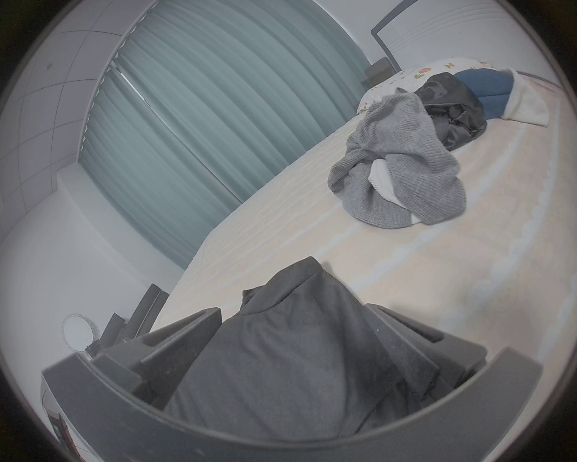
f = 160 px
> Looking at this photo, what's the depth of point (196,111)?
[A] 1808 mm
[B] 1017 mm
[B]
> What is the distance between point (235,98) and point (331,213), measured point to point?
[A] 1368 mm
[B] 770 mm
[A]
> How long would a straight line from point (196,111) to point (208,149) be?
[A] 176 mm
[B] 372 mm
[B]
